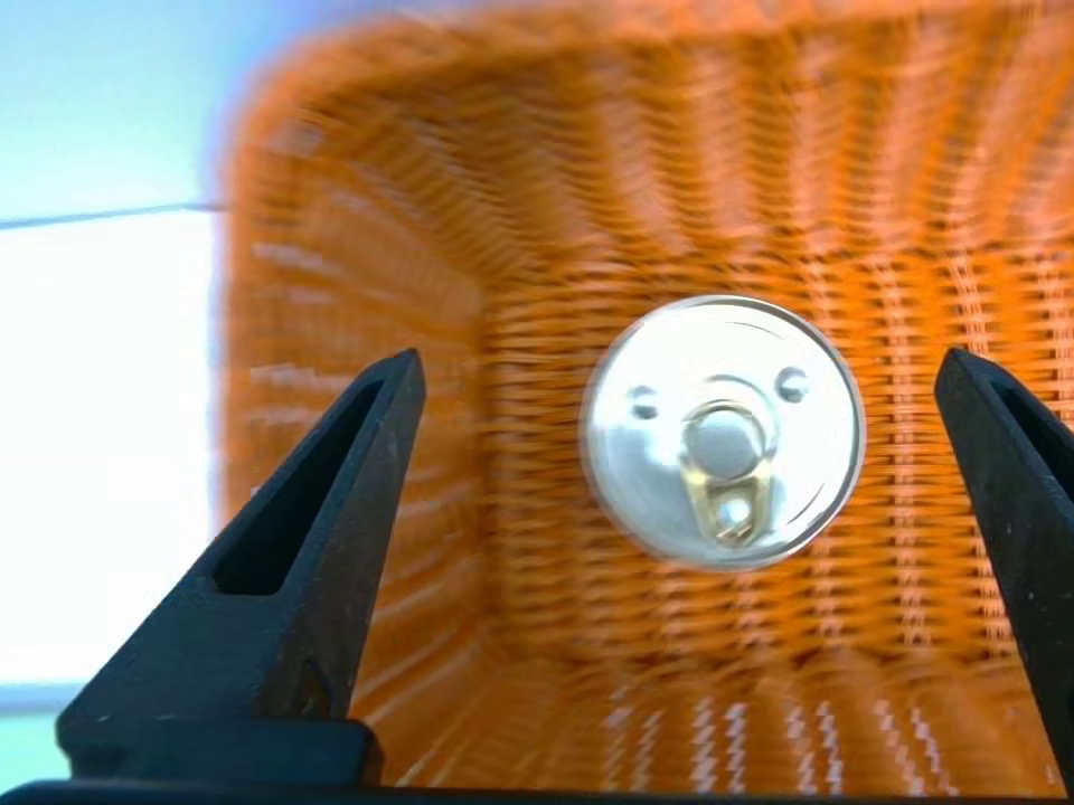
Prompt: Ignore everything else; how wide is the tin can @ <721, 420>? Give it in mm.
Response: Something like 73 mm.

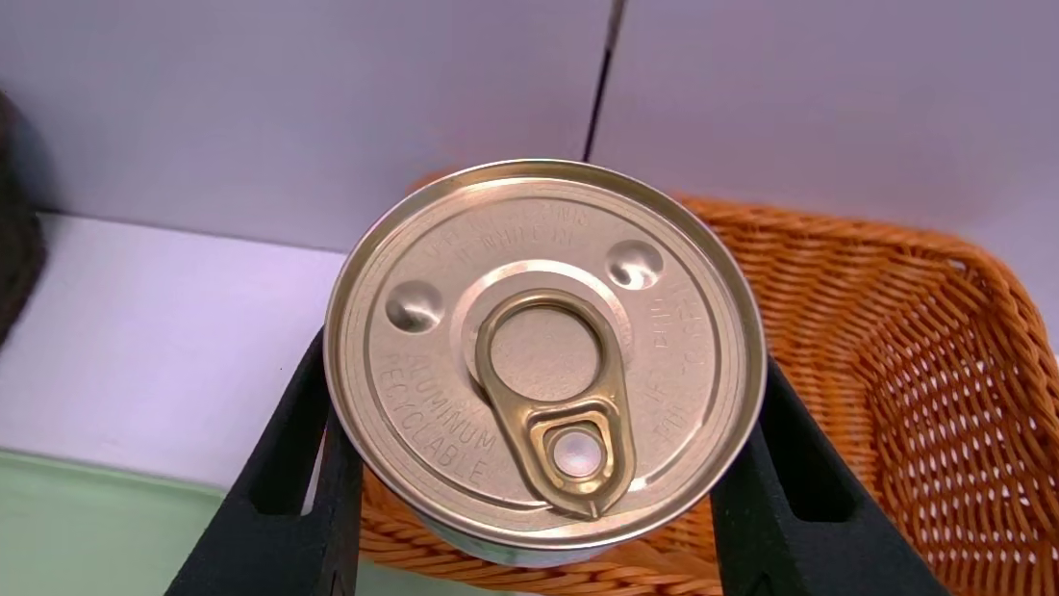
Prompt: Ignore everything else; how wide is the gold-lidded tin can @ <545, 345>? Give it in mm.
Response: Something like 68 mm.

